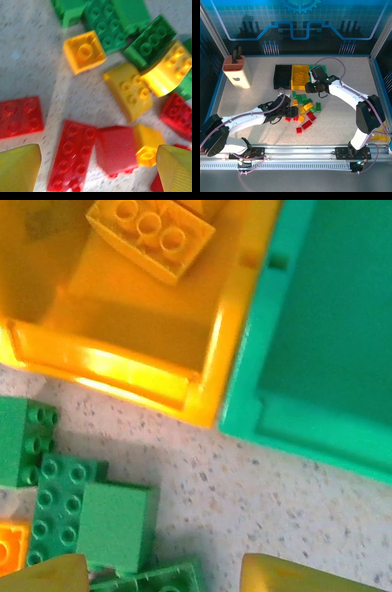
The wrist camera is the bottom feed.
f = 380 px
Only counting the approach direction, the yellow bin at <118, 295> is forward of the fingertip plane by 16 centimeters.
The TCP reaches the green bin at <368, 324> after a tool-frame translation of 11 centimeters to the right, 4 centimeters up and 13 centimeters forward.
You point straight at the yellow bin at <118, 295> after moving 2 centimeters to the left and 5 centimeters up.
